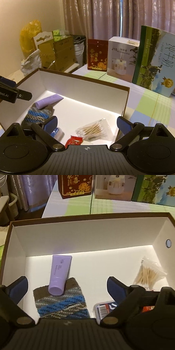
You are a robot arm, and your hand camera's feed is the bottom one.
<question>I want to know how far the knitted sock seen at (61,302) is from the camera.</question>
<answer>about 25.0 cm</answer>
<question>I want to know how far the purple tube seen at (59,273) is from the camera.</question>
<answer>about 27.6 cm</answer>
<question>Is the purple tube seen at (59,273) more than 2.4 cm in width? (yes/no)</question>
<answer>yes</answer>
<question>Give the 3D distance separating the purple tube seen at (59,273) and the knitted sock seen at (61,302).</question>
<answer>about 5.5 cm</answer>
